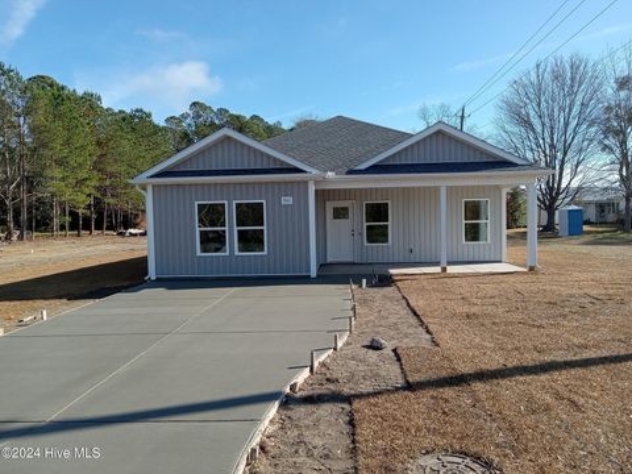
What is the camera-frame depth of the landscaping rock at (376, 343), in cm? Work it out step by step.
Edges: (368, 345), (387, 345)
Physical span across the line of sight ≈ 25.4 cm
Apparent span = 387 − 368 = 19 px
Focal length ≈ 520 px
Depth = focal length × physical span ÷ apparent span = 520 × 25.4 ÷ 19 = 695.2 cm
